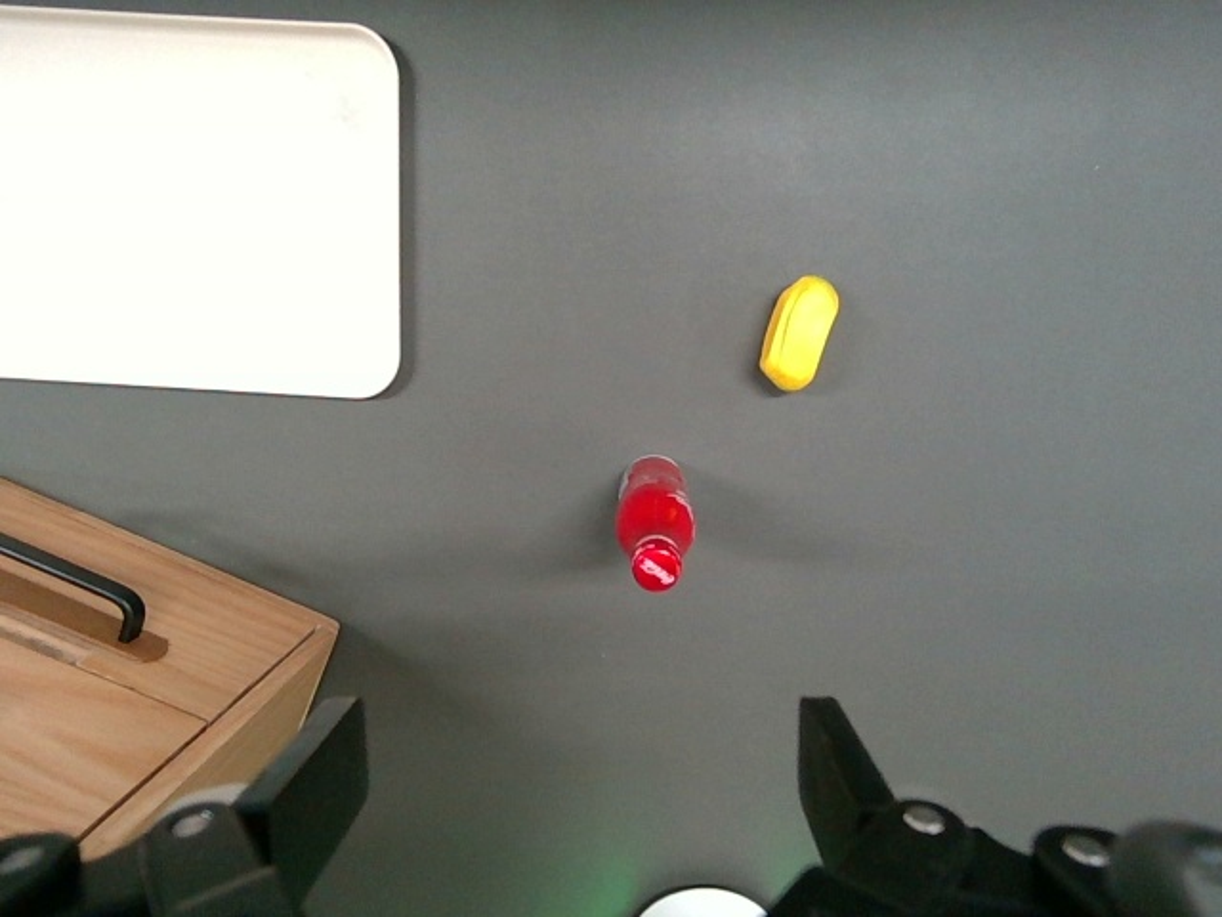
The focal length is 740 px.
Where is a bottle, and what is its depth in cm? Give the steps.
Pixel: (655, 520)
Edges: (617, 523), (694, 523)
Apparent size = 694 − 617 = 77 px
Actual size ≈ 4.7 cm
Distance = focal length × actual size / apparent size = 740 × 4.7 / 77 = 45.2 cm
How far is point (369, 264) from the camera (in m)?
0.55
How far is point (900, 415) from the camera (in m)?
0.57
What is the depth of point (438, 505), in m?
0.59
